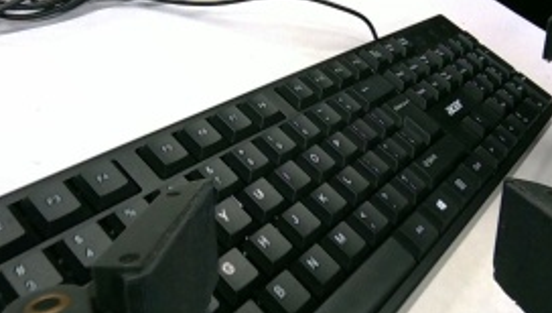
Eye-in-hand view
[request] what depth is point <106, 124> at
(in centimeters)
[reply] 22.4 centimeters
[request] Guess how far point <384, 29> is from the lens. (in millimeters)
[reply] 363 millimeters
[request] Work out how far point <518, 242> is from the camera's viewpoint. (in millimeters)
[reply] 84 millimeters
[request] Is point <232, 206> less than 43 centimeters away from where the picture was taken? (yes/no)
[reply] Yes
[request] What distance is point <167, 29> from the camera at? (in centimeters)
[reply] 29.0 centimeters
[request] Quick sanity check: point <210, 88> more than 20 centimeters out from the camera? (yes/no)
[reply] Yes
